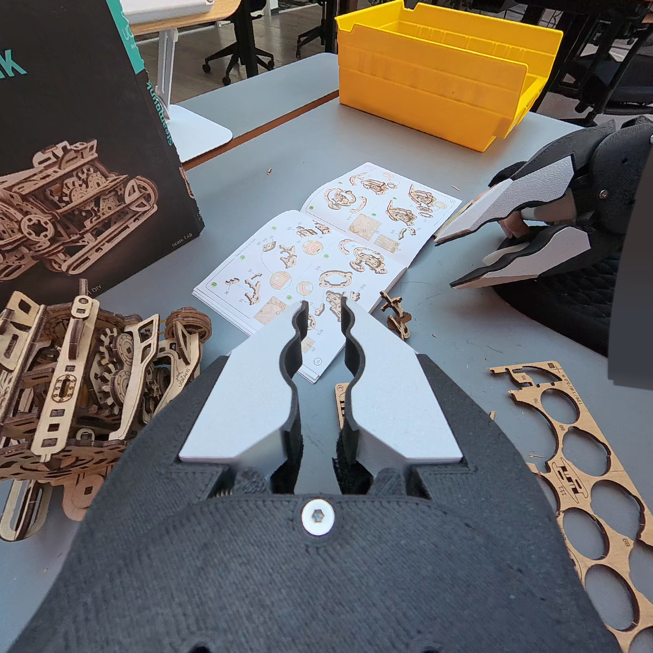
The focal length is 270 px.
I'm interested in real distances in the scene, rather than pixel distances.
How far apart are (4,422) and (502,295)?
341 mm

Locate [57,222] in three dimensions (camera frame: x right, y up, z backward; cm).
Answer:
(-18.7, 7.2, -19.0)

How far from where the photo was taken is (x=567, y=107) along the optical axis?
2.310 metres

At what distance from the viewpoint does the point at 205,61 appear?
8.249ft

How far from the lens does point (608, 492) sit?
17.7 centimetres

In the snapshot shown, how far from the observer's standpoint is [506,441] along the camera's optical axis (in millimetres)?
67

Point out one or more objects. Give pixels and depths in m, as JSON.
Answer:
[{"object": "black mat", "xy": [565, 311], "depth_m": 0.235}, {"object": "dark kit box", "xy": [70, 141], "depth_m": 0.172}, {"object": "small wooden sub-assembly", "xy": [399, 312], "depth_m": 0.236}, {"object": "yellow bin", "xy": [434, 74], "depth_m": 0.377}, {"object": "open instruction booklet", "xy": [318, 254], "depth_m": 0.261}]

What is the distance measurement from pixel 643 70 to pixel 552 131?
1.952m

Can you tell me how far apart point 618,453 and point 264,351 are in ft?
0.842

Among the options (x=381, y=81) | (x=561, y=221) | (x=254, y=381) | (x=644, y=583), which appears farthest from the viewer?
(x=381, y=81)

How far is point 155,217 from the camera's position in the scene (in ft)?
0.791

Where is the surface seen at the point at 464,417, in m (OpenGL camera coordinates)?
(0.037, -0.024, -0.073)

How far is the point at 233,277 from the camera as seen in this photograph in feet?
0.830

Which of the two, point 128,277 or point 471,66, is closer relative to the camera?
point 128,277

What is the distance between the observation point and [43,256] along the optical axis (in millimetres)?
194

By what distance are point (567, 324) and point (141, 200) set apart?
1.225 feet

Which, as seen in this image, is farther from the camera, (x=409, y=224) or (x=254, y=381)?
(x=409, y=224)

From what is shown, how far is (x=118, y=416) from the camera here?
13.9 centimetres
